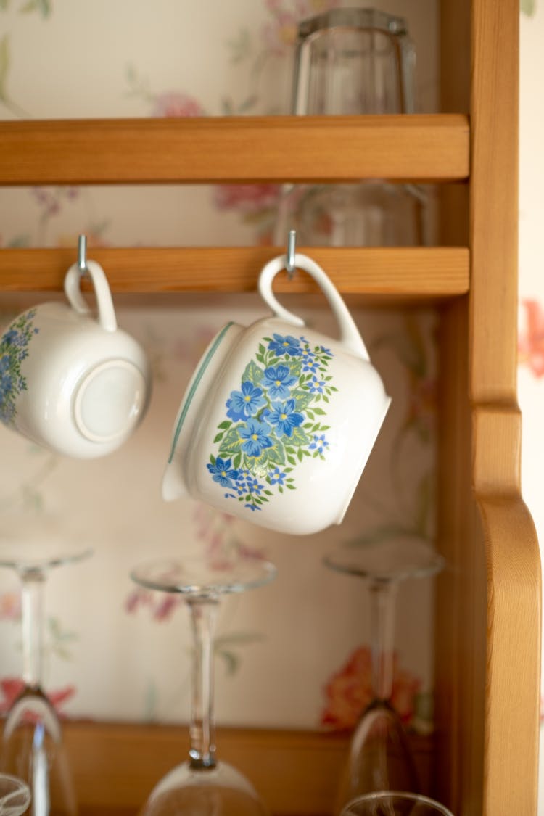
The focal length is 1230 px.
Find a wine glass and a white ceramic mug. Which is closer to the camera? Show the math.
Wine glass: pixel (381, 715), depth ~ 63.5 cm
White ceramic mug: pixel (280, 418), depth ~ 54.0 cm
Comparison: 54.0 < 63.5
Closer to the camera: white ceramic mug
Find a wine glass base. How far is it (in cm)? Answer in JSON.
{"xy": [204, 576], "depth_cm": 65.0}
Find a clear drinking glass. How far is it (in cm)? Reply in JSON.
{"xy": [352, 88], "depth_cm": 65.1}
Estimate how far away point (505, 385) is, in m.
0.550
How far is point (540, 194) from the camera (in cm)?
59.6
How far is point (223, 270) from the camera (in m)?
0.562
